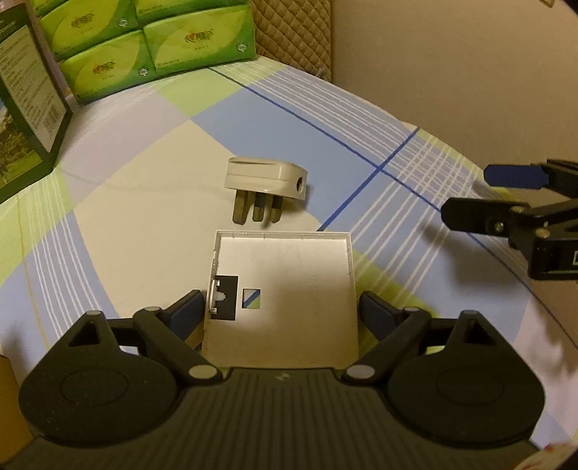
Looking from the camera, how much further away is the spot at pixel <361, 113> than the white square switch plate seen at <289, 289>?
[A] 13.3 centimeters
[B] 20.4 centimeters
[C] 31.3 centimeters
[D] 8.7 centimeters
[D]
How much farther from the viewer is the white three-pin plug seen at <265, 184> than the spot at pixel <373, 371>?
[A] 9.2 centimeters
[B] 13.2 centimeters
[C] 27.3 centimeters
[D] 19.0 centimeters
[A]
Is the spot at pixel <371, 54> nearer to the point the photo was taken from than the spot at pixel <505, 224>?
[A] Yes
[B] No
[B]
